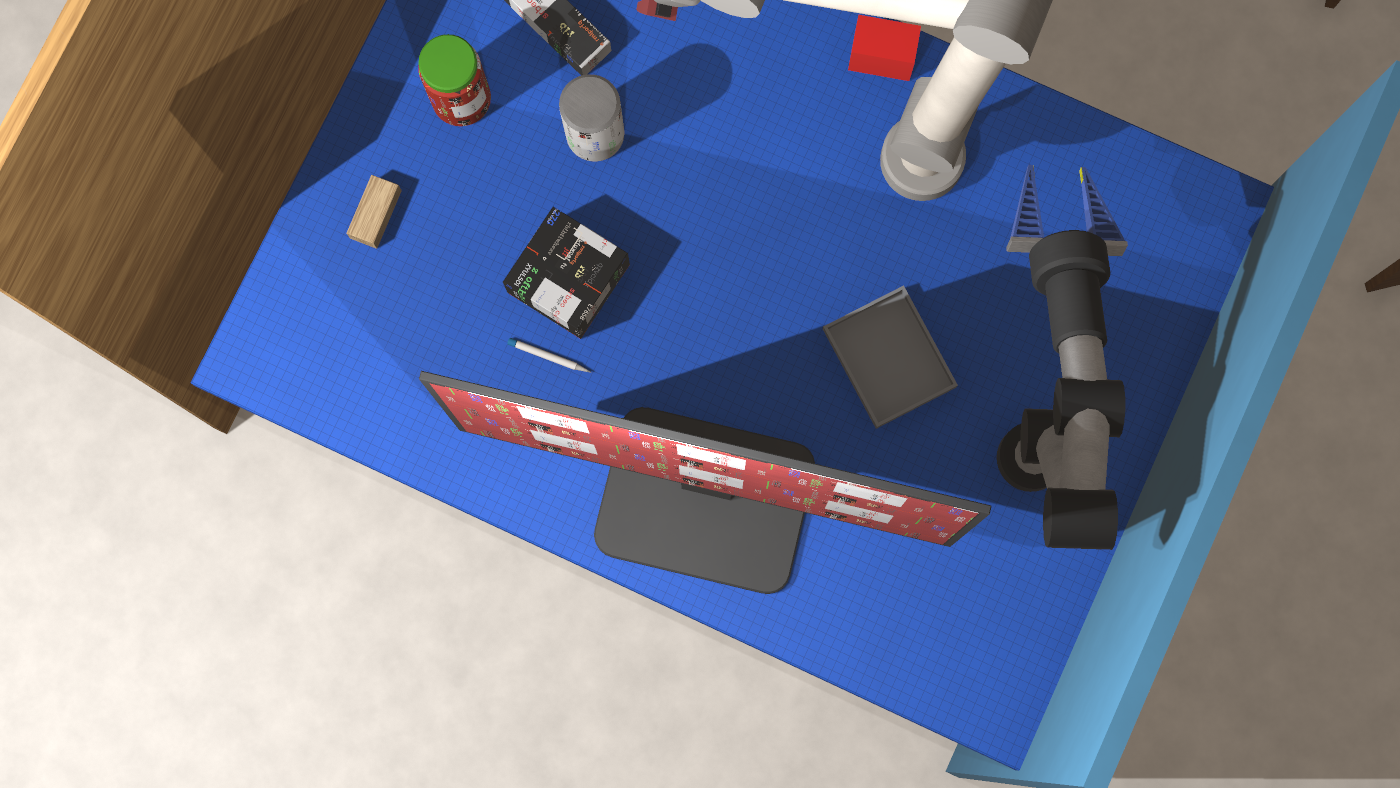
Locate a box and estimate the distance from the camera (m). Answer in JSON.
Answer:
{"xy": [566, 272], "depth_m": 2.369}

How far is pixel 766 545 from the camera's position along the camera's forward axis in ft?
7.775

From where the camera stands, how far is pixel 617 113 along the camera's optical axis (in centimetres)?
233.6

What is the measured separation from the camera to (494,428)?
2160mm

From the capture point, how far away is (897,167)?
2412 mm

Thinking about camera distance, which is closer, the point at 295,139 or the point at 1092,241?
the point at 1092,241

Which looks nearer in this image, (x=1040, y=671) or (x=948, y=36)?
(x=1040, y=671)

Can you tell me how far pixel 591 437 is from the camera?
6.719ft

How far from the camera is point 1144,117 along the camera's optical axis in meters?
3.187

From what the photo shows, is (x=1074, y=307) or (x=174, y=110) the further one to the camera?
(x=174, y=110)

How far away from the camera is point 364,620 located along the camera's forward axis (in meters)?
3.074

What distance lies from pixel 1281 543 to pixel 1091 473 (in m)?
1.134

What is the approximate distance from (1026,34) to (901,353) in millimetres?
598

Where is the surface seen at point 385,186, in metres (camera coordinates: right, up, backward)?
(-0.351, 0.231, -2.419)

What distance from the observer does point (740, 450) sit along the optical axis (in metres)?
1.925

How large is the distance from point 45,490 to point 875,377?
1.340 meters

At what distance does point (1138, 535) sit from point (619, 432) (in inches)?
24.37

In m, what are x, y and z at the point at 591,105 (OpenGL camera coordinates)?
(-0.117, 0.310, -2.334)
